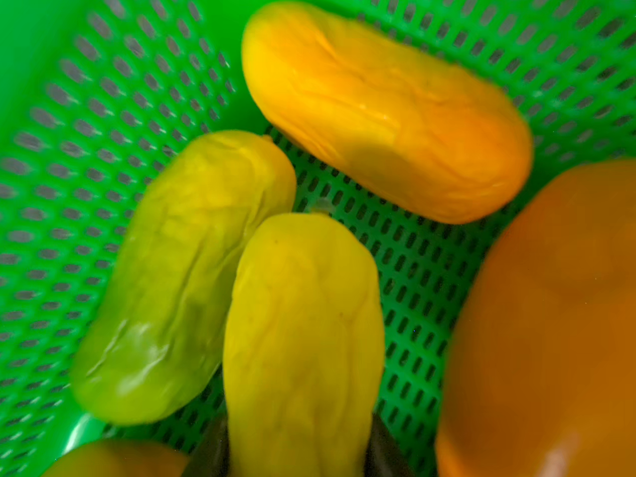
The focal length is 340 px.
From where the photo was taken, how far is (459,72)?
117 millimetres

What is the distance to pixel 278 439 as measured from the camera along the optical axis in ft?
0.218

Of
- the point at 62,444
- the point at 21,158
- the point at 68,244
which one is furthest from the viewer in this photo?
the point at 62,444

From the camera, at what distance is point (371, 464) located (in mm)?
70

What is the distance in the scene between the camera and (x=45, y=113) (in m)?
0.091

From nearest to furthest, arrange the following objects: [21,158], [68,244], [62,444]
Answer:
[21,158] → [68,244] → [62,444]

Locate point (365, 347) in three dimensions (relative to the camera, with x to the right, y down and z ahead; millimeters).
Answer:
(10, 23, 78)

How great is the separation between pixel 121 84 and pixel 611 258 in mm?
152

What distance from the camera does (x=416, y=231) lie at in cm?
15.5

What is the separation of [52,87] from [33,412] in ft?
0.375

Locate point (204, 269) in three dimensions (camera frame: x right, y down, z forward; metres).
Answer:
(-0.038, 0.009, 0.109)

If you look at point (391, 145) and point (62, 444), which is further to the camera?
point (62, 444)

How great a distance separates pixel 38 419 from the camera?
0.130 m

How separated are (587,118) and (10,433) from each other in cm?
23.4

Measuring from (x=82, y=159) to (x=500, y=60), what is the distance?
0.139m

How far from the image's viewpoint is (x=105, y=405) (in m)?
0.107

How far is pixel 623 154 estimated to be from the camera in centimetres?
12.7

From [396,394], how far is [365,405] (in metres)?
0.083

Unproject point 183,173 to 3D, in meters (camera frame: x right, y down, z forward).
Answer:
(-0.046, -0.021, 0.113)

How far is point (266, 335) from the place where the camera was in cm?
7.2

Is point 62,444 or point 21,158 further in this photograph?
point 62,444

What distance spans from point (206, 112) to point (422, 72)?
8.3 cm
